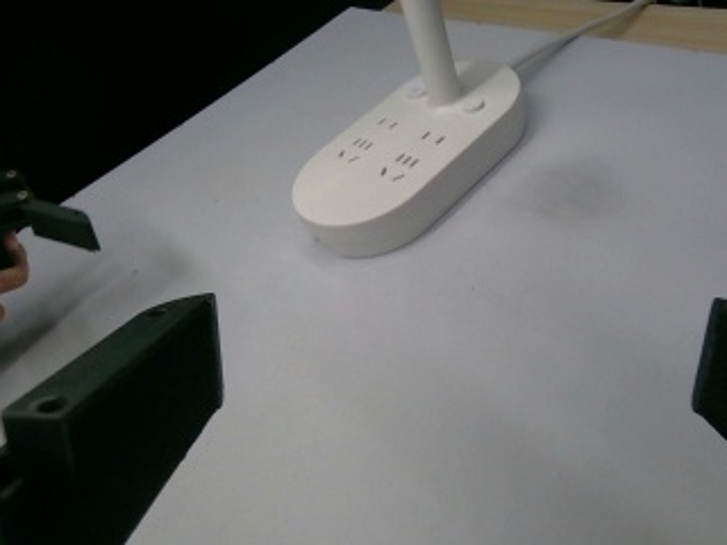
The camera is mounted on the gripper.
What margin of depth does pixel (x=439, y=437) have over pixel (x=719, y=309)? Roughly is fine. about 134 mm
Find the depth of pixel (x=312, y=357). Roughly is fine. about 268 mm
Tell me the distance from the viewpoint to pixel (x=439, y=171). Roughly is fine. about 283 mm
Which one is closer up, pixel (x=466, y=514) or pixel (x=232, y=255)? pixel (x=466, y=514)
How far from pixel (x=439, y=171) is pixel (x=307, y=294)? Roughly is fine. about 107 mm
